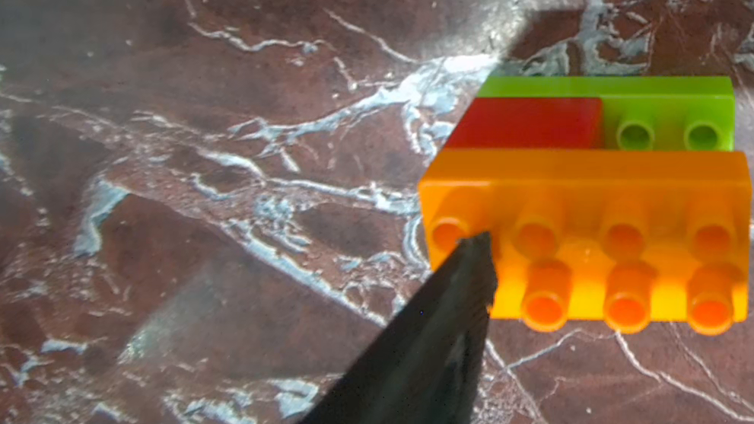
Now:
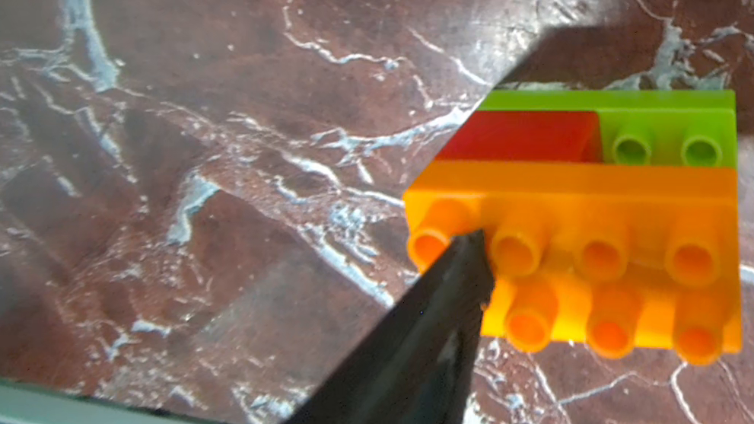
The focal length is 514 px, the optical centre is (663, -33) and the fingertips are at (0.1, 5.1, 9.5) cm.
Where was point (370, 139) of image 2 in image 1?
[293, 127]
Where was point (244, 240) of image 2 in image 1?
[162, 244]
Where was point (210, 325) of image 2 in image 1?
[132, 335]
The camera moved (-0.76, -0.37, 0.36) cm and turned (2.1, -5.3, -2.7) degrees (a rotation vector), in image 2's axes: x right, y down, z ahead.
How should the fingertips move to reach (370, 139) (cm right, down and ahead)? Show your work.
In image 1: (293, 127)
Lens distortion: small
Corrected for the turn = (293, 127) rotated by (-2.1, 5.3, 2.7) degrees = (350, 122)
Disparity in x = 350 - 370 = -20 px
Pixels from centre = 350 - 663 = -313 px
Depth = (focal length * move right - pixels from centre * move ahead) / disparity = (514 * (-0.76) - (-313) * 0.36) / (-20) = (-390.64 - (-112.68)) / (-20) = -277.96 / (-20) = 13.9 cm
Right of the camera: about -7.9 cm
Down from the camera: about 4.4 cm
Offset = (right, down, depth) - fingertips = (-7.9, 4.4, 13.9) - (0.1, 5.1, 9.5) = (-8.0, -0.7, 4.4) cm
Between the fingers? no
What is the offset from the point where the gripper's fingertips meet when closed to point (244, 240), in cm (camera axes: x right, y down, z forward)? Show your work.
In image 1: (162, 244)
Lens distortion: small
Corrected for the turn = (162, 244) rotated by (-2.1, 5.3, 2.7) degrees = (228, 223)
Disparity in y = 223 - 240 = -17 px
Pixels from centre = 223 - (-33) = 256 px
Depth = (focal length * move down - pixels from centre * move ahead) / disparity = (514 * (-0.37) - 256 * 0.36) / (-17) = (-190.18 - 92.16) / (-17) = -282.34 / (-17) = 16.6 cm
Right of the camera: about -13.6 cm
Down from the camera: about 8.3 cm
Offset = (right, down, depth) - fingertips = (-13.6, 8.3, 16.6) - (0.1, 5.1, 9.5) = (-13.7, 3.2, 7.1) cm
Between the fingers? no
